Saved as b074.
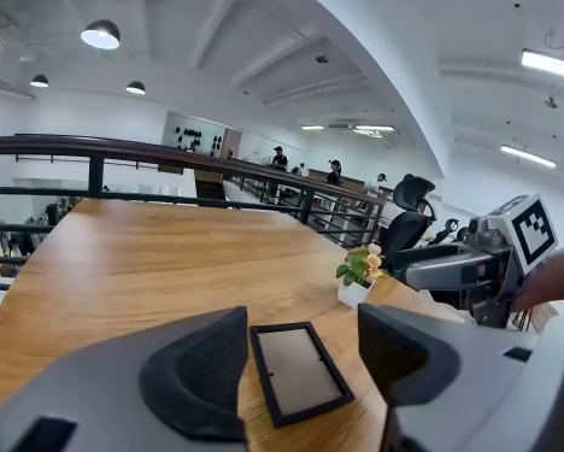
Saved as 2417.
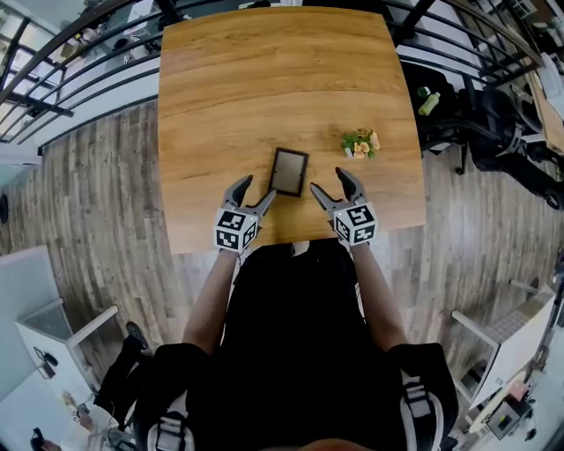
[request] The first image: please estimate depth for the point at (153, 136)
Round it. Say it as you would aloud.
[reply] Four hundred forty-four centimetres.
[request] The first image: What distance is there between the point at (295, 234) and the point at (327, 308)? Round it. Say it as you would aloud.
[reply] Forty-five centimetres.
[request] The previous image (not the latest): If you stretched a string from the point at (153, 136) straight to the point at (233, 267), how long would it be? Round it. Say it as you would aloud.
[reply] Six hundred four centimetres.
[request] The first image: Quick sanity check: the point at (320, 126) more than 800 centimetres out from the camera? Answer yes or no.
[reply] No.
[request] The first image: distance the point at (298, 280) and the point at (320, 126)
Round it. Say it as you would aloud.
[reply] Five hundred ninety-five centimetres.
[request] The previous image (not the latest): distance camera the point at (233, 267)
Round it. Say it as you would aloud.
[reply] Forty-four centimetres.
